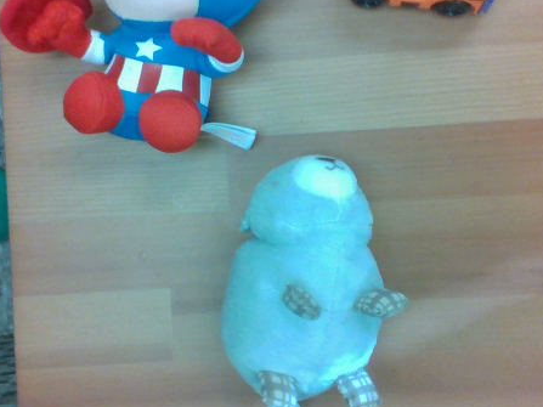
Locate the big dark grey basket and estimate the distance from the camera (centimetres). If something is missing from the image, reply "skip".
skip
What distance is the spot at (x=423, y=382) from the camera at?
43.3 cm
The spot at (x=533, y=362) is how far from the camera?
43.2 cm
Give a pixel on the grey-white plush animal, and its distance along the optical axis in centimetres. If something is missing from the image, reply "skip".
(x=304, y=287), 38.1 cm
